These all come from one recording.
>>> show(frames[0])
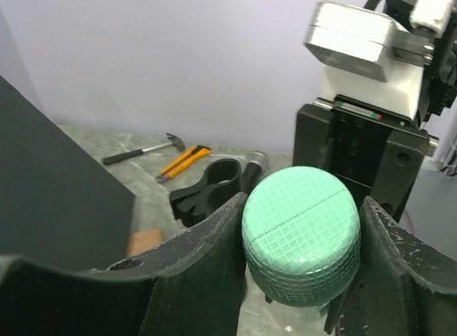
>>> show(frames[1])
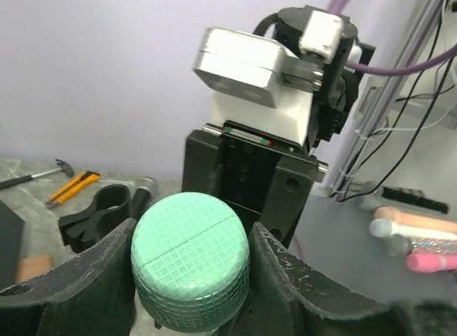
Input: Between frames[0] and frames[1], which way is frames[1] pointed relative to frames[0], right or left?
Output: right
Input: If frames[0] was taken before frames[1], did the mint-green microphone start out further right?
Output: yes
